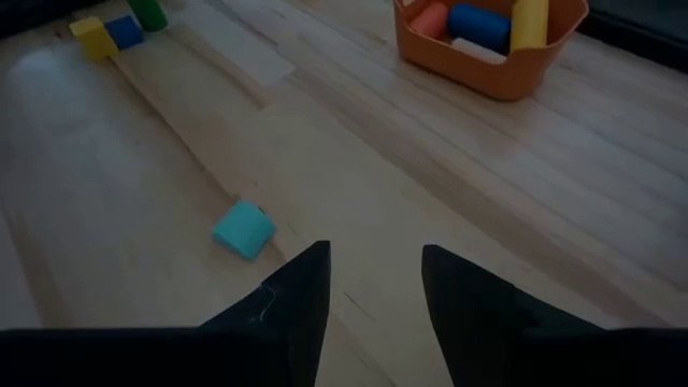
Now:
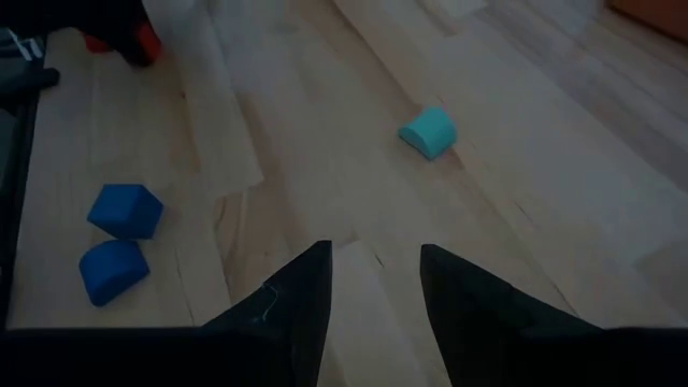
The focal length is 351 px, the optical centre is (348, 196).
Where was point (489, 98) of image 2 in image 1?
[307, 173]
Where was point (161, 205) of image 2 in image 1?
out of view
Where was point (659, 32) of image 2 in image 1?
[448, 80]
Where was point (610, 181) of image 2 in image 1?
[429, 243]
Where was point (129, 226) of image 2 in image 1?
out of view
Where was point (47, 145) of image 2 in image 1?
out of view
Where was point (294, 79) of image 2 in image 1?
[86, 188]
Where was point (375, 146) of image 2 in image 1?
[187, 258]
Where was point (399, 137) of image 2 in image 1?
[213, 238]
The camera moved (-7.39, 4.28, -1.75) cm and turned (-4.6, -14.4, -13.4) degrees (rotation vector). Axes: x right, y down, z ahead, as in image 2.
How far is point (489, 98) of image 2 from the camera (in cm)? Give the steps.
Match in image 1: (307, 173)
Lens distortion: small
With the camera's turn undone = (307, 173) rotated by (4.6, 14.4, 13.4) degrees = (405, 146)
Parallax in x = 405 - 489 = -84 px
Pixels from centre = 405 - 348 = 57 px
Depth = (focal length * move right - pixels from centre * move ahead) / parallax = (351 * (-7.39) - 57 * (-1.75)) / (-84) = (-2593.89 - (-99.75)) / (-84) = -2494.14 / (-84) = 29.7 cm
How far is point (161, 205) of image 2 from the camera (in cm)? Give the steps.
Match in image 1: out of view, so can't triangulate
Depth by eye ~ 26.9 cm
